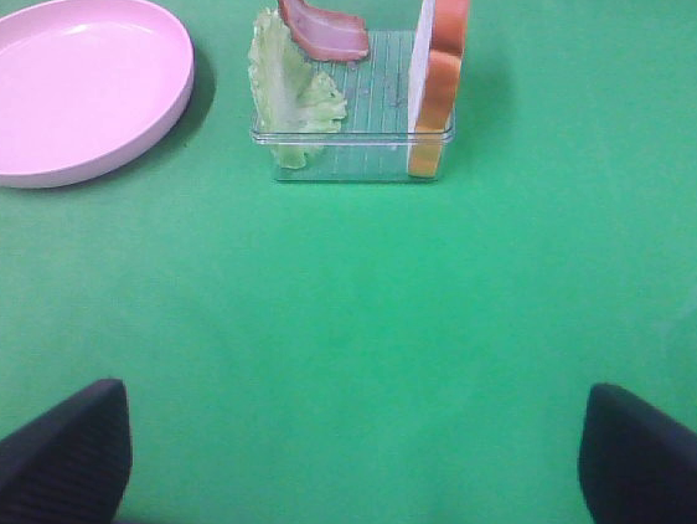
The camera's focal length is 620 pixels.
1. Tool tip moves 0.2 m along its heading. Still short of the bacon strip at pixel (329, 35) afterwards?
Yep.
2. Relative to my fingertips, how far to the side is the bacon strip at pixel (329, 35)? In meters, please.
Left 0.014 m.
